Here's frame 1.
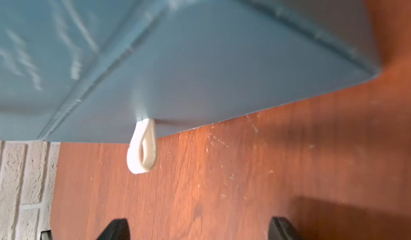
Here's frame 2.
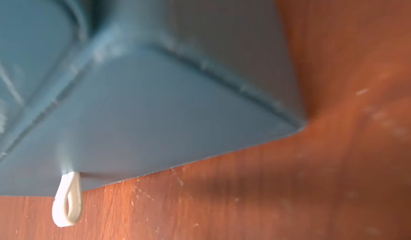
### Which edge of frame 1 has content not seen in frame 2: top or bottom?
Bottom.

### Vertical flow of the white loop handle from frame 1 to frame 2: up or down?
Down.

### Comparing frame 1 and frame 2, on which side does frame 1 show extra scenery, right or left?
Left.

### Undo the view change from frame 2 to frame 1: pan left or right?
Right.

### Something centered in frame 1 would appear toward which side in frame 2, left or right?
Left.

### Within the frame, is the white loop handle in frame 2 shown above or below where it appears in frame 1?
Below.

